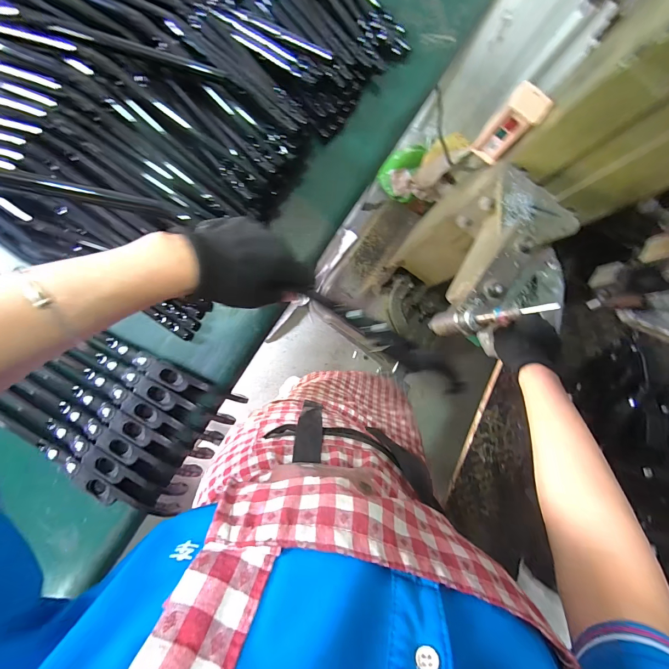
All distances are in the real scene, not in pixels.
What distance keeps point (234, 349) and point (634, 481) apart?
2.099 ft

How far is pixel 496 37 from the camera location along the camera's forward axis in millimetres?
885

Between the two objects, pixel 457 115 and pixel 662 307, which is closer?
pixel 662 307

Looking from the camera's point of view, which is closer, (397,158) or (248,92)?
(248,92)

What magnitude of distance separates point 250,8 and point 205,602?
669mm

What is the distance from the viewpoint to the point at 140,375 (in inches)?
17.37

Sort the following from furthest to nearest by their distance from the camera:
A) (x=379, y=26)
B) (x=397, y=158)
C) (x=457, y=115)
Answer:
(x=397, y=158) > (x=457, y=115) > (x=379, y=26)

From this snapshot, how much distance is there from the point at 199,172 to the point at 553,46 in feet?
3.233

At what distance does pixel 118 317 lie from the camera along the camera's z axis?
0.241m

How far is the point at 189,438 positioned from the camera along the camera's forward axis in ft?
1.517

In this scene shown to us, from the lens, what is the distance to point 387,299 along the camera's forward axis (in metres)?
1.142

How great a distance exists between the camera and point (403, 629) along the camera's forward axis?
15.4 centimetres

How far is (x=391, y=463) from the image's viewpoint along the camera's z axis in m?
0.394

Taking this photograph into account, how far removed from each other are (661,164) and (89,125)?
68.5 cm

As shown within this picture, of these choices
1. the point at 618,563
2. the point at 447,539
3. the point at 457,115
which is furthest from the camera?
the point at 457,115

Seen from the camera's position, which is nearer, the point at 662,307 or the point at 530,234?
the point at 662,307

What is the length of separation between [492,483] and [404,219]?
94.2 cm

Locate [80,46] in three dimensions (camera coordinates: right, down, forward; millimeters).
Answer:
(-304, -345, 391)

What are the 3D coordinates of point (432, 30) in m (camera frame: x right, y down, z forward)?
(0.162, -0.499, 0.536)

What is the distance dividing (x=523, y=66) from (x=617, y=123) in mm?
756

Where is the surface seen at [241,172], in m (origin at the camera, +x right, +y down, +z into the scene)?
(-0.122, -0.213, 0.429)

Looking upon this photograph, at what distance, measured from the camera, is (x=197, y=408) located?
0.456 m

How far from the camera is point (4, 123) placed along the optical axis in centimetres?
40.1
